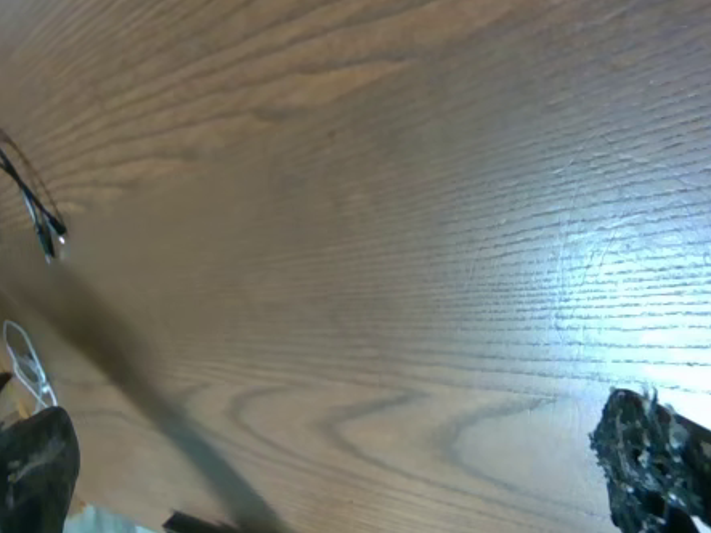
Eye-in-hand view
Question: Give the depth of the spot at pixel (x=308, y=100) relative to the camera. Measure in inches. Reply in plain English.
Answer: Along the camera's viewing axis, the spot at pixel (x=308, y=100) is 10.8 in out.

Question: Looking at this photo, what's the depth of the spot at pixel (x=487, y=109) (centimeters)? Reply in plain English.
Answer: The estimated depth of the spot at pixel (x=487, y=109) from the camera is 22.8 cm.

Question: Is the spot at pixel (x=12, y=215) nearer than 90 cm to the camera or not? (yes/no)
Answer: yes

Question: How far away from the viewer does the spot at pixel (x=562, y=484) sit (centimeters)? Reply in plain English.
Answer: Looking through the camera, the spot at pixel (x=562, y=484) is about 29.2 cm away.

